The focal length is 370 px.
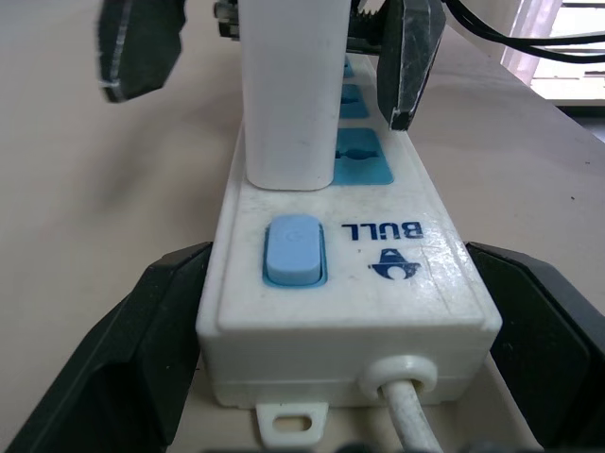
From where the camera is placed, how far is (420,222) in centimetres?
9.0

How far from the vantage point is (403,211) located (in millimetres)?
93

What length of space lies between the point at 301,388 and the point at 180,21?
0.363 feet

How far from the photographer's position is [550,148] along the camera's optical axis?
179 mm

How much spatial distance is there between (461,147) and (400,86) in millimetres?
107

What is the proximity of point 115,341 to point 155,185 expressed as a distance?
0.314 ft

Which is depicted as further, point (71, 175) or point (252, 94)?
point (71, 175)

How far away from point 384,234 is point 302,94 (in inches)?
1.45

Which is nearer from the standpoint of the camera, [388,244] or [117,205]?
[388,244]

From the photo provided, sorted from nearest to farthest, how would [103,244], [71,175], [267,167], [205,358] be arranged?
[205,358]
[267,167]
[103,244]
[71,175]

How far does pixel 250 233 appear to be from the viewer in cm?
8.6

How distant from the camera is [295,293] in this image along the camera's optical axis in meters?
0.073

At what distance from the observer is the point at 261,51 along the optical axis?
7.7cm

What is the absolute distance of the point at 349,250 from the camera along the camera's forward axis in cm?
8.2

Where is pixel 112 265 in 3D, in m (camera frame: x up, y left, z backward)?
(-0.012, 0.058, -0.113)

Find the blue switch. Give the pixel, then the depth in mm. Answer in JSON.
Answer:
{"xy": [294, 250], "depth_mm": 77}

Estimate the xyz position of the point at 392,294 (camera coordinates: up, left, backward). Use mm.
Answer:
(-13, -18, -73)

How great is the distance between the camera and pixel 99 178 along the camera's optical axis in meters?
0.149
